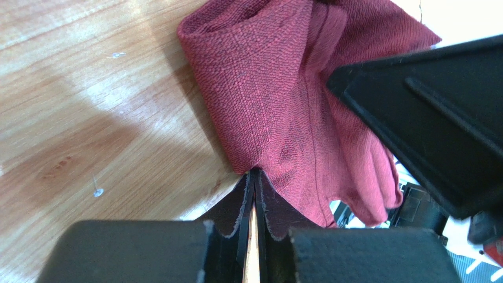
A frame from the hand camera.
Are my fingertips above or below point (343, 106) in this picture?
below
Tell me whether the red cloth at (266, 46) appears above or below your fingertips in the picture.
above
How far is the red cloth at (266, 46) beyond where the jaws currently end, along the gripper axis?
~1.2 cm
